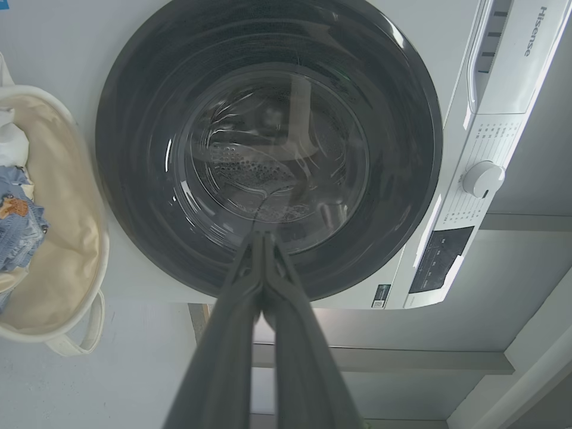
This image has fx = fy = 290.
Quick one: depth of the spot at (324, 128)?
44.0 cm
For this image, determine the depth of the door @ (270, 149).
48.2 cm
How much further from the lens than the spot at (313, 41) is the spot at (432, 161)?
6.7 cm
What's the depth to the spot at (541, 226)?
182.4 cm
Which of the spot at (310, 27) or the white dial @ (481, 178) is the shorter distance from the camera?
the spot at (310, 27)
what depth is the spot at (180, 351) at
155.2 cm
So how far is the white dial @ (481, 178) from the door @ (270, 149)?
32.6 cm
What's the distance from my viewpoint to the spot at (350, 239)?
50.0 cm
